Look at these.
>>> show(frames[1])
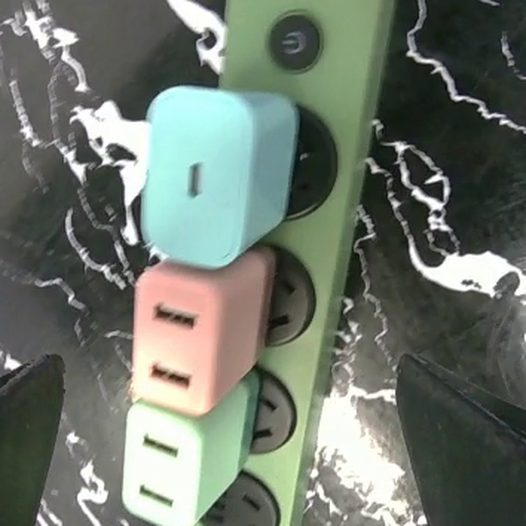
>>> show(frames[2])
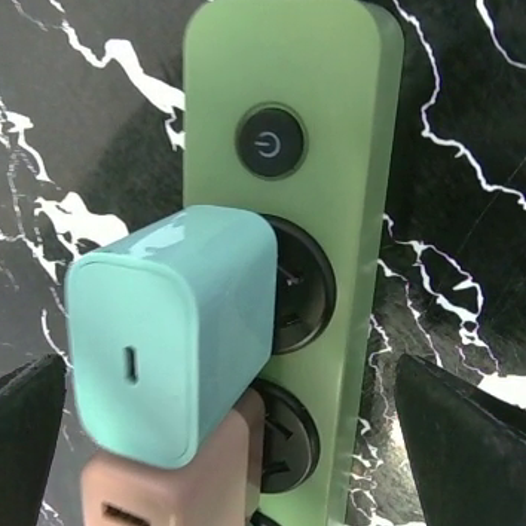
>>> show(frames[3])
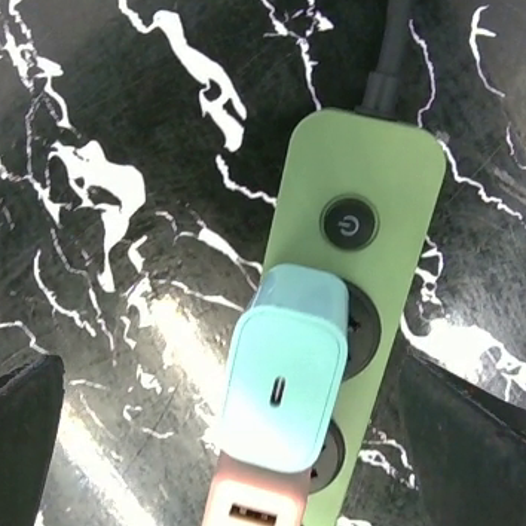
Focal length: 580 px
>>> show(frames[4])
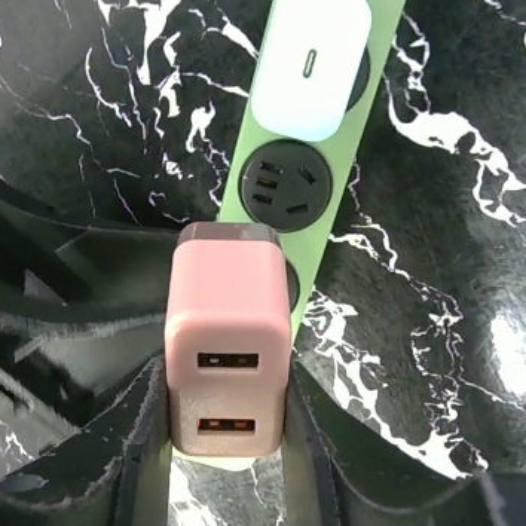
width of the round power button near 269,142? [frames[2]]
roughly 1.6 cm
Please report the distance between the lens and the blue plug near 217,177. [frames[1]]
roughly 13.9 cm
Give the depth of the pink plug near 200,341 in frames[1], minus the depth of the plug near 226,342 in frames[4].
3.4 cm
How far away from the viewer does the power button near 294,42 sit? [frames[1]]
roughly 16.9 cm
